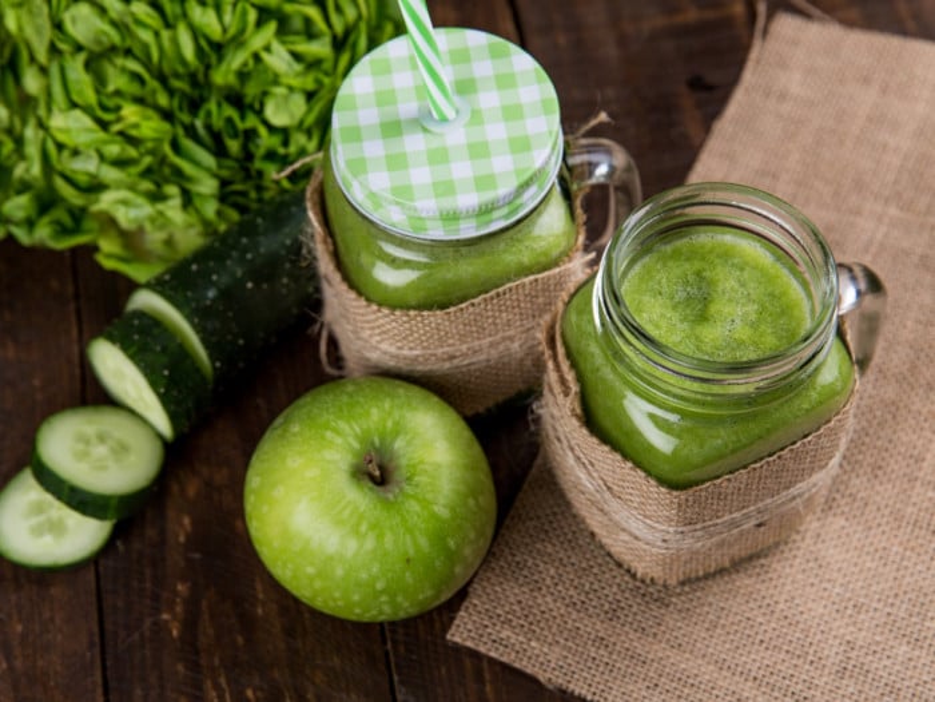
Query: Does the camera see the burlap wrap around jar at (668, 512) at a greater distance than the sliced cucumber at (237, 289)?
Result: no
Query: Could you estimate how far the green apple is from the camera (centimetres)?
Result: 59.5 cm
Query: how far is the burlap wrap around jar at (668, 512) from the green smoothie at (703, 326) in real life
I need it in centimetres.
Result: 6.4 cm
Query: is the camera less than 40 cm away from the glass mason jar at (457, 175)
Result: no
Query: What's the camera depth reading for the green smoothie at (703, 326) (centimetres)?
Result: 55.4 cm
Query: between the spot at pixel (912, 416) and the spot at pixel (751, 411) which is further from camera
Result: the spot at pixel (912, 416)
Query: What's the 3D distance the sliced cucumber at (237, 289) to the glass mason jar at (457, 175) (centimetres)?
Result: 13.7 cm
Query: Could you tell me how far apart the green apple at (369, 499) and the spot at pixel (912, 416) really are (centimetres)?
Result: 20.4 cm
